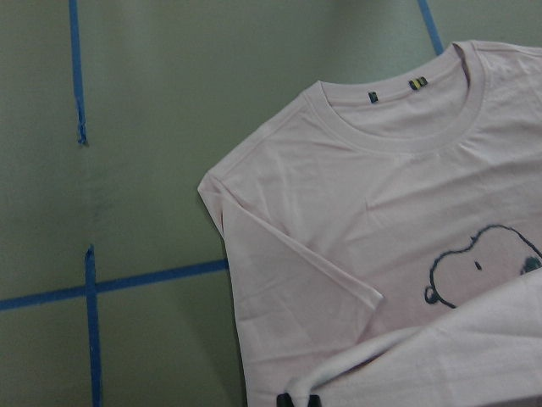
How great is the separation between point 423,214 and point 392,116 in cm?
10.7

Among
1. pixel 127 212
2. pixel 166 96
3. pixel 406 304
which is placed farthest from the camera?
pixel 166 96

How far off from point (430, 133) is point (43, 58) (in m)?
0.43

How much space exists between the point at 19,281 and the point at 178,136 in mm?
209

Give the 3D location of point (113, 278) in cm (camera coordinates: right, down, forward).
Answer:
(-15.2, 7.0, 37.8)

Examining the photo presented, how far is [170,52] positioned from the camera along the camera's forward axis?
0.44 metres

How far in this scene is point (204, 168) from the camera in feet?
1.32

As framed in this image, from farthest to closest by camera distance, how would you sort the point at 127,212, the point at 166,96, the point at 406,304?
the point at 166,96, the point at 127,212, the point at 406,304

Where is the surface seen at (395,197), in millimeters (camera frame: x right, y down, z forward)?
(122, -8, 388)

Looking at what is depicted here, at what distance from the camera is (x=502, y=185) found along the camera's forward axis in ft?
1.27

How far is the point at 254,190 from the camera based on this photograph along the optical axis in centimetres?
39.3

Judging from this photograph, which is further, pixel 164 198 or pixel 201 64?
pixel 201 64

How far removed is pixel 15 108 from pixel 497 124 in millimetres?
512

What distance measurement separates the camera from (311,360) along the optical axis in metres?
0.35

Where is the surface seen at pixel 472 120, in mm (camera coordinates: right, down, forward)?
(207, -88, 406)

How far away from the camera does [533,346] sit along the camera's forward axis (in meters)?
0.24

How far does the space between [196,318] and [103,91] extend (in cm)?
26.3

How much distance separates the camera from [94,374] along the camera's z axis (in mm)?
356

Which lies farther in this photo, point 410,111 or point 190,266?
point 410,111

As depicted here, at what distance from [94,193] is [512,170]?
0.42 metres

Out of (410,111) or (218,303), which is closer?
(218,303)

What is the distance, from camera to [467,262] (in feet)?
1.21

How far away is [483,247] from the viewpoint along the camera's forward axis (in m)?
0.37
